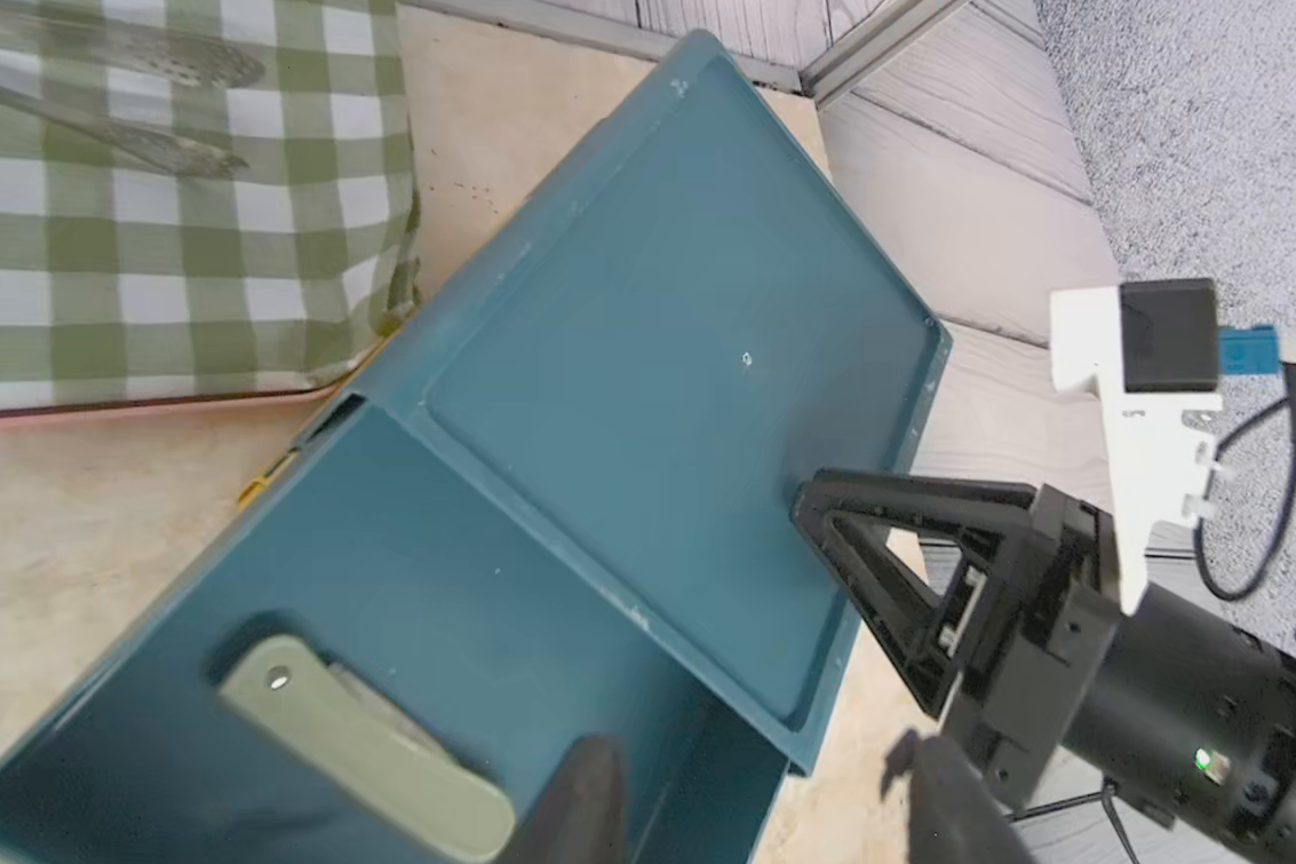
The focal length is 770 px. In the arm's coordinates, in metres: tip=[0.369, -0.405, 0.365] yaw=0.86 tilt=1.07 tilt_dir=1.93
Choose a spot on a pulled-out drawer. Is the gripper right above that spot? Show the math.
Pulled-out drawer: at (189, 799)
Where the gripper would land: (316, 713)
Error right in the image: about -0.026 m
Error up in the image: about -0.019 m
Image right, in the arm's axes = (cos(yaw), sin(yaw)) = (cos(0.86), sin(0.86)) = (0.652, 0.758)
Image up, in the arm's axes = (-sin(yaw), cos(yaw)) = (-0.758, 0.652)
Move = error right * image right + error up * image up = -0.026 * (0.652, 0.758) + (-0.019) * (-0.758, 0.652) = (-0.003, -0.032) m
Target = tip + move = (0.369, -0.405) + (-0.003, -0.032) = (0.366, -0.437) m
Length of the move = sqrt((-0.003)^2 + (-0.032)^2) = 0.032 m
Lined up (within 0.02 m)? 0.032 >= 0.02, so no
